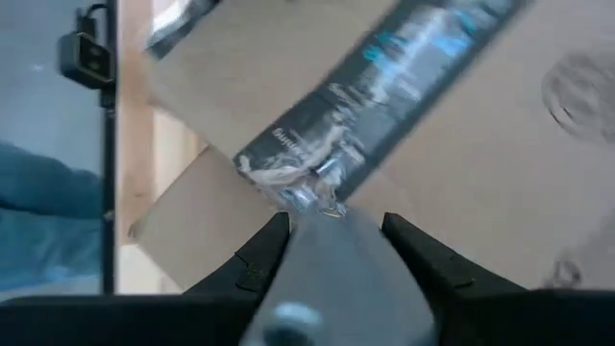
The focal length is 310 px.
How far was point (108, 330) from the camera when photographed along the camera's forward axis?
0.036 meters

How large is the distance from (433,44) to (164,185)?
279mm

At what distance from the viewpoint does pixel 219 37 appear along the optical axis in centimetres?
22.4

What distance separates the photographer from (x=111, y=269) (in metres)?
0.328

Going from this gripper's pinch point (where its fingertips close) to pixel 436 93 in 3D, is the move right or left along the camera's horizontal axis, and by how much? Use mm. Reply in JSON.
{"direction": "right", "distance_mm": 67}

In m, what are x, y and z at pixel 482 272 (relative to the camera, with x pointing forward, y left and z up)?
(0.065, -0.037, -0.021)

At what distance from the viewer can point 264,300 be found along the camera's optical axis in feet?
0.200

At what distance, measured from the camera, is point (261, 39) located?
0.716 ft

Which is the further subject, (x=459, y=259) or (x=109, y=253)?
(x=109, y=253)

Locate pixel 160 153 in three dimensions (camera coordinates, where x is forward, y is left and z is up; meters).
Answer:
(0.334, 0.155, 0.021)

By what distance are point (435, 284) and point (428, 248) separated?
0.012 m

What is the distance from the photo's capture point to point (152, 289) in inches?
12.32

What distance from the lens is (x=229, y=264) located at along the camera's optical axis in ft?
0.226

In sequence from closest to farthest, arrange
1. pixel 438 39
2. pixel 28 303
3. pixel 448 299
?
pixel 28 303
pixel 448 299
pixel 438 39

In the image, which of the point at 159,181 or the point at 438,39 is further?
the point at 159,181

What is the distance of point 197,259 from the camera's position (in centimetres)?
30.3

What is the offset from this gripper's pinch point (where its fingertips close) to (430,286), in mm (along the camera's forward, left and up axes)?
(-42, -17, -6)

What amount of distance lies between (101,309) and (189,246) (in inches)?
11.56

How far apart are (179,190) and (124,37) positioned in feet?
0.680

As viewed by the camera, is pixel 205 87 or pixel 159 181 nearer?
pixel 205 87

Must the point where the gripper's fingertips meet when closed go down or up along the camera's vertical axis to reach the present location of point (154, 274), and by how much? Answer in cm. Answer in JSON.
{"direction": "down", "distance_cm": 8.4}

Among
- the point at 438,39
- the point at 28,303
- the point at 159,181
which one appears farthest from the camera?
the point at 159,181

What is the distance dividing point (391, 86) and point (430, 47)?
1.25 inches

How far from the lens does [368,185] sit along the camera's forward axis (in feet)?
0.613

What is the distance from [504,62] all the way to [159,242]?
12.93 inches

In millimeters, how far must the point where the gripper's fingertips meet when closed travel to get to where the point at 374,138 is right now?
93

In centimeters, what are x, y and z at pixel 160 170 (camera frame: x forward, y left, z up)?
(33.1, 15.3, 0.2)
